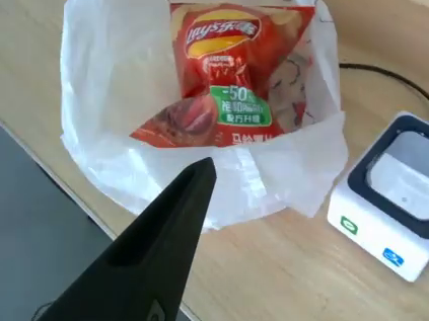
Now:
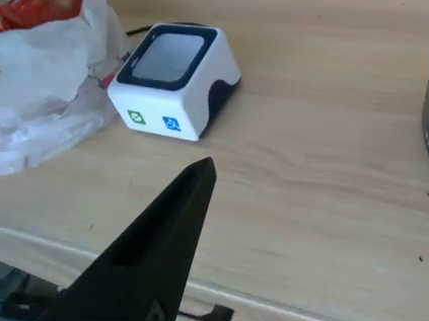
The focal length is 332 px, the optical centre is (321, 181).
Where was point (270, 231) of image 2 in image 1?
out of view
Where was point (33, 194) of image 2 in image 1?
[215, 271]
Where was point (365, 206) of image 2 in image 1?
out of view
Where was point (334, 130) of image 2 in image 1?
out of view
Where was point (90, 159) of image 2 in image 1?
[279, 246]
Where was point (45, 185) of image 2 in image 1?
[228, 262]
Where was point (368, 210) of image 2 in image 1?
out of view
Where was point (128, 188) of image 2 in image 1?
[321, 316]
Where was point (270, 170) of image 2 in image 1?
out of view
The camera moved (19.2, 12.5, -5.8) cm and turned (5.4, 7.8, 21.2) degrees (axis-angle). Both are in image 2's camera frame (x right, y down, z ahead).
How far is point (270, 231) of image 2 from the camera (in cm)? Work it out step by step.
Match in image 1: out of view, so can't triangulate
Estimated depth ≈ 28.0 cm
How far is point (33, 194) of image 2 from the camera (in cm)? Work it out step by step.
Match in image 1: (215, 271)
Lens distortion: small
Corrected for the turn = (215, 271) rotated by (-5.4, -7.8, -21.2) degrees = (209, 354)
Disparity in x = 209 - 33 = 176 px
Pixels from centre = 209 - 321 = -112 px
Depth = (focal length · move right - pixels from centre · move ahead) / disparity = (332 · 19.2 - (-112) · (-5.8)) / 176 = (6374.4 - 649.6) / 176 = 5724.8 / 176 = 32.5 cm
